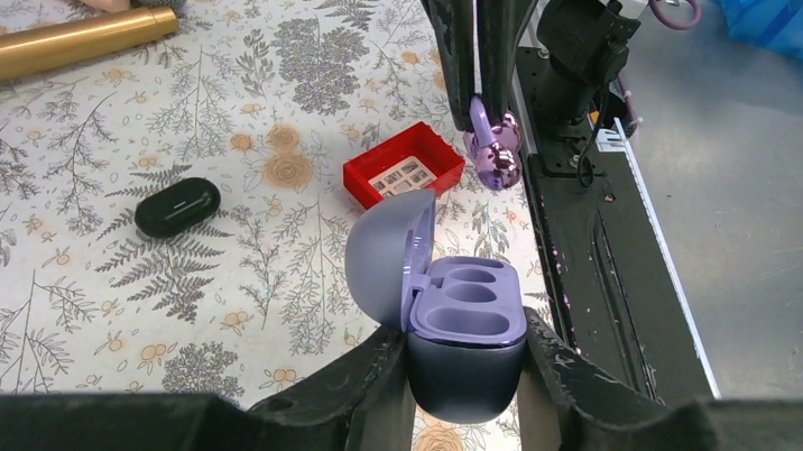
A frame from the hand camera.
Question: Pick the farther one: the black oval case at pixel column 178, row 208 or the red block. Reply in plain English.
Answer: Comparing how far the black oval case at pixel column 178, row 208 and the red block are from the camera, the farther is the red block.

Question: Could you tell me whether the black oval case at pixel column 178, row 208 would fit into a gap 2.7 cm wide? Yes or no?
Answer: no

Question: So how far away from us is the pale purple charging case at pixel column 467, row 311 in this picture (centimetres)? Reply in plain English.
Answer: The scene depth at the pale purple charging case at pixel column 467, row 311 is 11.1 cm.

